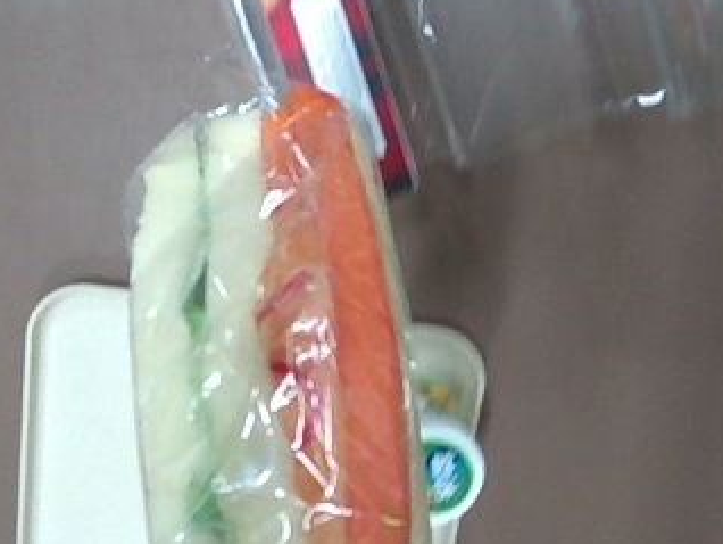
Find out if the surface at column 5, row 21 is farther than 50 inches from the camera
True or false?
false
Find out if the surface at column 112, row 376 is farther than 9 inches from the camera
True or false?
true
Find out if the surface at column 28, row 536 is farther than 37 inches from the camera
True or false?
false
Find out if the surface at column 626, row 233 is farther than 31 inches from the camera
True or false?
false
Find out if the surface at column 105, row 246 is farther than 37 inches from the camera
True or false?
false
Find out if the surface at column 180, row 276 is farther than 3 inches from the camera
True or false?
true
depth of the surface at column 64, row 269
20 inches
